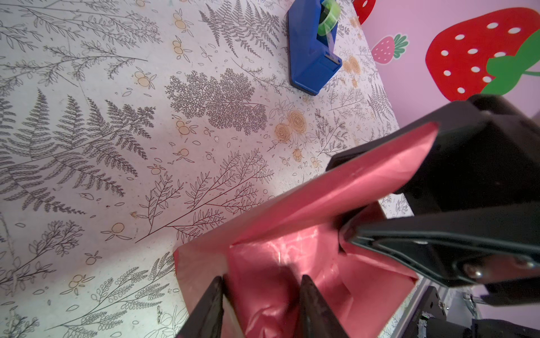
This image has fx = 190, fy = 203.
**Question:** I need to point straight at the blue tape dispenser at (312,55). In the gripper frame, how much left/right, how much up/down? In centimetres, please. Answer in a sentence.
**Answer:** The alignment correction needed for the blue tape dispenser at (312,55) in the end effector's frame is 8.0 cm to the right and 11.3 cm up.

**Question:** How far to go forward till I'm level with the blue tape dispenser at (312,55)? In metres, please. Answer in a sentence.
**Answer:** For the fingertips to be even with the blue tape dispenser at (312,55), the arm must advance 0.268 m.

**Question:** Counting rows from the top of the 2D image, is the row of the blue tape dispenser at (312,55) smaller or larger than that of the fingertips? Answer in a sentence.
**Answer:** The row number is smaller for the blue tape dispenser at (312,55).

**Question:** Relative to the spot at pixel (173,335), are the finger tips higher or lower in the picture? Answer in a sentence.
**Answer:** In the picture, the finger tips appear higher than the spot at pixel (173,335).

